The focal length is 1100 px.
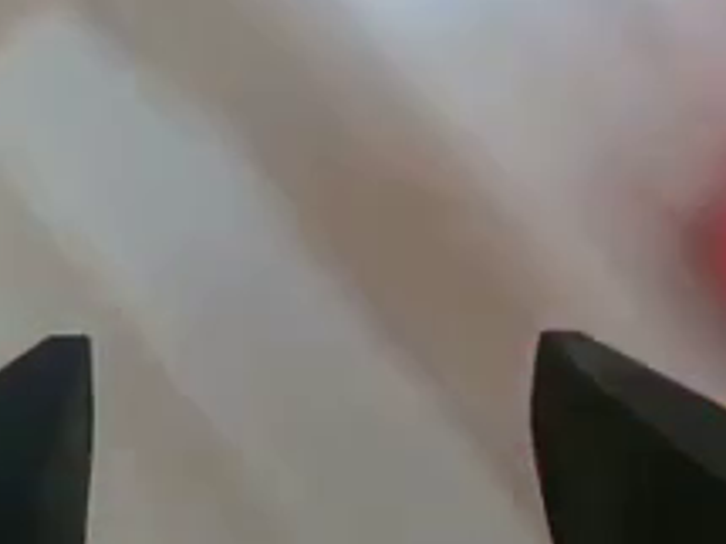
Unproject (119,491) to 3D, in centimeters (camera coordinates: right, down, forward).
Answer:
(-5.7, 5.1, 25.4)

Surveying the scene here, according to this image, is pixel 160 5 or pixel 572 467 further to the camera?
pixel 160 5

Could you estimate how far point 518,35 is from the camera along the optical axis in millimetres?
240

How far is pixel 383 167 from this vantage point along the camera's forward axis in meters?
0.24

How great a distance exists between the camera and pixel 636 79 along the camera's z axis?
0.795 ft

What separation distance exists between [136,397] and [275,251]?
47 mm

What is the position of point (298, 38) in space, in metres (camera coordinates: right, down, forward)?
(-0.015, -0.052, 0.239)

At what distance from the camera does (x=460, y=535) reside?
25.6cm

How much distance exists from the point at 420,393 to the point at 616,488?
0.527ft

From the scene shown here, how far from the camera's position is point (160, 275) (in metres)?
0.25

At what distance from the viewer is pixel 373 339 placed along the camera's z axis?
250mm

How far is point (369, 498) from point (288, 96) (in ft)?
0.30

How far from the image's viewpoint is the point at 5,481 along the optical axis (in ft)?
0.24

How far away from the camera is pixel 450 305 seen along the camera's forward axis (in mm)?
249

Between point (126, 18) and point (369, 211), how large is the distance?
0.227ft

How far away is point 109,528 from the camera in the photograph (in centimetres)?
25.5

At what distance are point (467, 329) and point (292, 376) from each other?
40 mm

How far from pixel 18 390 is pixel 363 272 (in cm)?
16.1

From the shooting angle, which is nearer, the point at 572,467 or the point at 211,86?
the point at 572,467

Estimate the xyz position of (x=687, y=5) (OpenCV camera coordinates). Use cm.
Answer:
(6.7, -5.7, 24.0)
